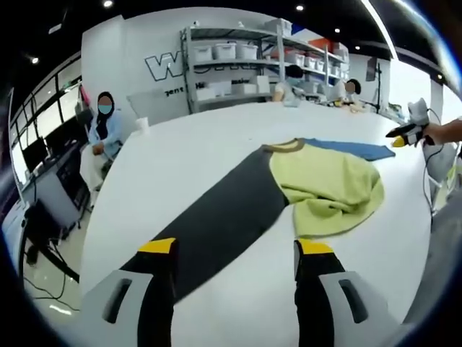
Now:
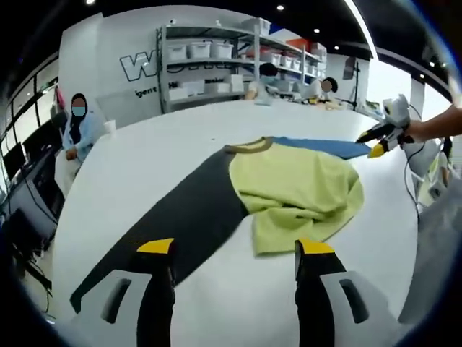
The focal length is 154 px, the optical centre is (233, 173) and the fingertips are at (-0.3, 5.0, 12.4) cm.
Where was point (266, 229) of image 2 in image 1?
[305, 216]
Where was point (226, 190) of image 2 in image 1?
[269, 183]
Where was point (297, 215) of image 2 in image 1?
[330, 206]
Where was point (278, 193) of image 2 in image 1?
[313, 187]
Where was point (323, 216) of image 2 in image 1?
[350, 208]
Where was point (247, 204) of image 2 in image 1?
[288, 195]
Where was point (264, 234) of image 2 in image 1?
[303, 220]
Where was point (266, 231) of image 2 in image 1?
[304, 218]
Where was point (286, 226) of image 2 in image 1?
[321, 215]
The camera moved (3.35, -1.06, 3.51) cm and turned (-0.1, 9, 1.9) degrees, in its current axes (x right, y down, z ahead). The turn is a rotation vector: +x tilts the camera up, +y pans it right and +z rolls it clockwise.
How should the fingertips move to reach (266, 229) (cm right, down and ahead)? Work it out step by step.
In image 1: (305, 216)
Lens distortion: too large to triangulate
Depth ≈ 18.6 cm
Right of the camera ≈ 4.3 cm
Down from the camera ≈ 7.3 cm
From the fingertips = (right, down, depth) − fingertips = (4.3, 7.3, 18.6) − (-0.3, 5.0, 12.4) = (4.6, 2.3, 6.2) cm
Is that point where the fingertips would close? no
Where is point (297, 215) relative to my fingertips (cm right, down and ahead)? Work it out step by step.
In image 1: (330, 206)
Lens distortion: significant, but it mostly cancels in the depth
With the camera's turn undone = (330, 206) rotated by (0.1, -9, -1.9) degrees = (300, 201)
Parallax in y = 201 − 215 = -14 px
Pixels from centre = 201 − 173 = 28 px
Depth = (focal length × move down − pixels from centre × move ahead) / parallax = (154 × (-1.06) − 28 × 3.51) / (-14) = (-163.24 − 98.28) / (-14) = -261.52 / (-14) = 18.7 cm
Right of the camera ≈ 8.5 cm
Down from the camera ≈ 5.7 cm
From the fingertips = (right, down, depth) − fingertips = (8.5, 5.7, 18.7) − (-0.3, 5.0, 12.4) = (8.8, 0.7, 6.3) cm
Is that point where the fingertips would close? no
